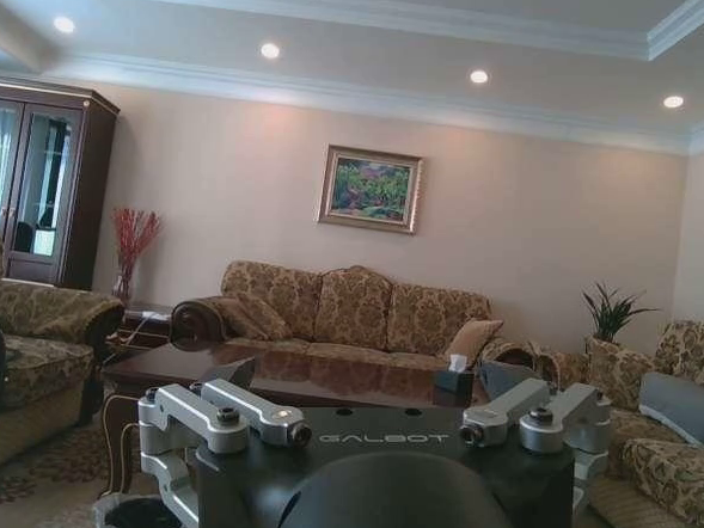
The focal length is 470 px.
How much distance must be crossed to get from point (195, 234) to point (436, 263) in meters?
1.981

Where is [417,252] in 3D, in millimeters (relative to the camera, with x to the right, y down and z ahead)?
(532, -93, 3814)

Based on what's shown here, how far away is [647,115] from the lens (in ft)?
12.087

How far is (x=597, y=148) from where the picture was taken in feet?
12.674

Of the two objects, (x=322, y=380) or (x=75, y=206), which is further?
(x=75, y=206)

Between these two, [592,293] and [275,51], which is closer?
[275,51]

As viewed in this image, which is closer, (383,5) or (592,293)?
(383,5)

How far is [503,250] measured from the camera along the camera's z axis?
3810mm

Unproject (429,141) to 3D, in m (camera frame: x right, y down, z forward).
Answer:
(0.639, -1.009, 3.853)

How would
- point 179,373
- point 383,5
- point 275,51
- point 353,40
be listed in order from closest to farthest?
1. point 179,373
2. point 383,5
3. point 353,40
4. point 275,51

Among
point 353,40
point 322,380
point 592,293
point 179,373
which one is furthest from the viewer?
point 592,293

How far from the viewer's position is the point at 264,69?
3.735m

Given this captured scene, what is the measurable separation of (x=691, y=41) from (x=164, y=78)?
368.6 centimetres

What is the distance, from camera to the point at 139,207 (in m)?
3.812

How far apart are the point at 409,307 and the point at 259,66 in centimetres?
223.3

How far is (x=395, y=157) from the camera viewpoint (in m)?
3.825

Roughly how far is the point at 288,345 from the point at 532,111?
2.713 m

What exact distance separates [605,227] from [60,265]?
423.6 cm

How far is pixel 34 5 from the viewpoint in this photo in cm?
311.4

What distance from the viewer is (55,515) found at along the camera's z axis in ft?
5.200

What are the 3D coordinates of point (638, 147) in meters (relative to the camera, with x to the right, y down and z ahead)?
(2.367, -0.963, 3.862)

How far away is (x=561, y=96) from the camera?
3.549m

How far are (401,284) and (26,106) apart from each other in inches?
121.53
